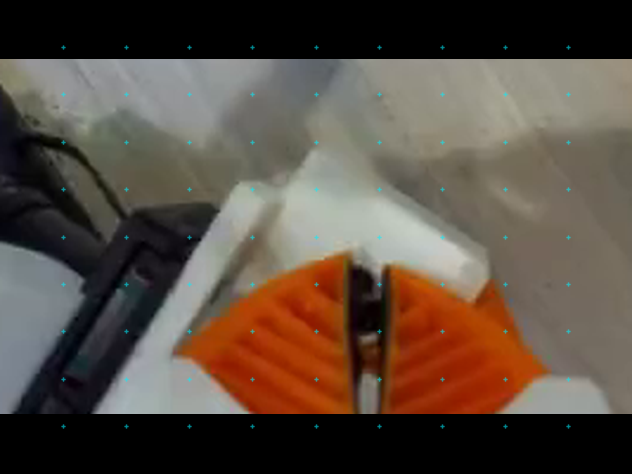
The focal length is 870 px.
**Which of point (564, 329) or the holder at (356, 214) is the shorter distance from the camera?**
the holder at (356, 214)

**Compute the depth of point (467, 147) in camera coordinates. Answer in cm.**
37 cm

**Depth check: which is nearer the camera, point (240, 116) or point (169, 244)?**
point (169, 244)

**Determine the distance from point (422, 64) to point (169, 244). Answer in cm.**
20 cm

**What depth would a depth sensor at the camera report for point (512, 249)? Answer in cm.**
37 cm

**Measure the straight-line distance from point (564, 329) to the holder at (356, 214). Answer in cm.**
19 cm

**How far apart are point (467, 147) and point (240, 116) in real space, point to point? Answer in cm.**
10 cm

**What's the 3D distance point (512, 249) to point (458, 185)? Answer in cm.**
4 cm

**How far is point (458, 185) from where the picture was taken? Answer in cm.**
38 cm

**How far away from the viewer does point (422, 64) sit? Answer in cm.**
38 cm

